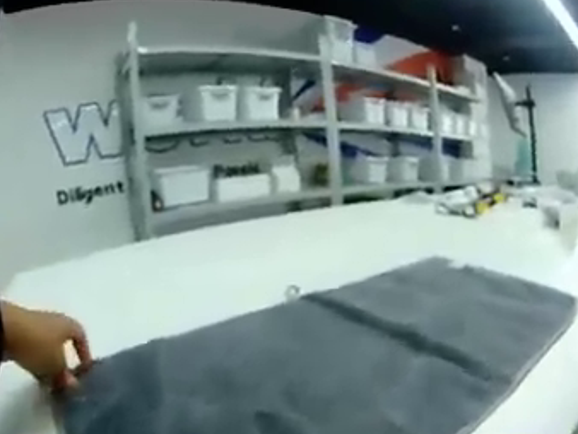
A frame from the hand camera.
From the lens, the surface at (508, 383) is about 0.28 m away.
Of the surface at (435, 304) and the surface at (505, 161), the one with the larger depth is the surface at (505, 161).
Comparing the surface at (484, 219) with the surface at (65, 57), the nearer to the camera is the surface at (484, 219).
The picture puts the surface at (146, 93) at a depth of 2.62 m.
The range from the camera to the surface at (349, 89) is 3.81 m.
